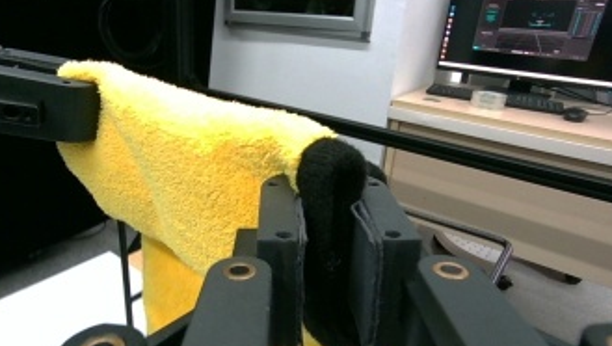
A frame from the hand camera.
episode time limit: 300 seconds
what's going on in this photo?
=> a black gripper is pinching a fuzzy black end by a yellow cloth in a room with a desk, a monitor and a keyboard in the background.
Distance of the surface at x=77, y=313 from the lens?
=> about 0.49 metres
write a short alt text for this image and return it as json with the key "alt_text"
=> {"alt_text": "a black gripper holding the dark end of a fuzzy yellow cloth, with a desk and monitor behind"}
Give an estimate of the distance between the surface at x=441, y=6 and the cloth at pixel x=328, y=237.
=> about 1.68 metres
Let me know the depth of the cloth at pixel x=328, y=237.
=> about 0.09 metres
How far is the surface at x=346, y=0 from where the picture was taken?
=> about 1.35 metres
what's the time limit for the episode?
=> 300 seconds
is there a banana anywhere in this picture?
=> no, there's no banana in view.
